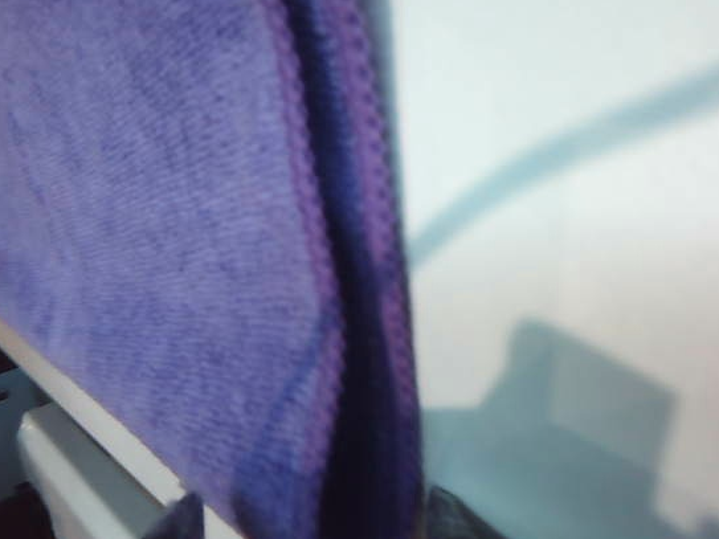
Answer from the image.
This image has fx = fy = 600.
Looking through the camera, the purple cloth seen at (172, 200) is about 5.1 in away.
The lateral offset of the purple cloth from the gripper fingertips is 1.4 in to the left.
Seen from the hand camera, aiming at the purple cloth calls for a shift up.
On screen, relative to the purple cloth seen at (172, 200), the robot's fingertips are lower.
